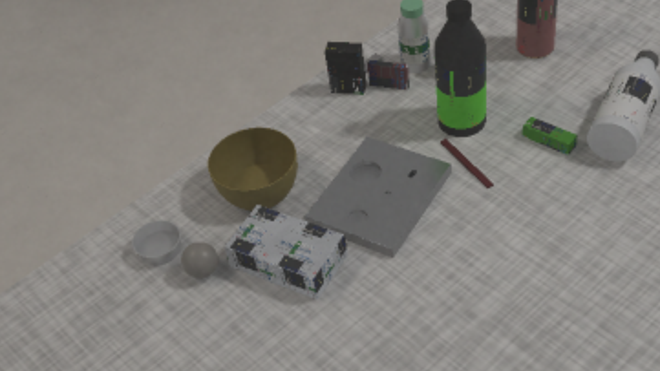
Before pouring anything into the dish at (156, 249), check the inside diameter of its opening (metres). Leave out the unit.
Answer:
0.055
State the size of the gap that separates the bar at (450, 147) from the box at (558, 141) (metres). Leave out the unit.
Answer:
0.081
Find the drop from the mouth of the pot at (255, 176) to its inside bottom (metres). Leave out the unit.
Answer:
0.051
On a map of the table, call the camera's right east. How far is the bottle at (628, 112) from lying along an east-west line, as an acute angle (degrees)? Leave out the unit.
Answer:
63
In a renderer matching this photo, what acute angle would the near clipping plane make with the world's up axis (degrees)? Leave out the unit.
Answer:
46
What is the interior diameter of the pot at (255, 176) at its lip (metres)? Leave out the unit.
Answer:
0.107
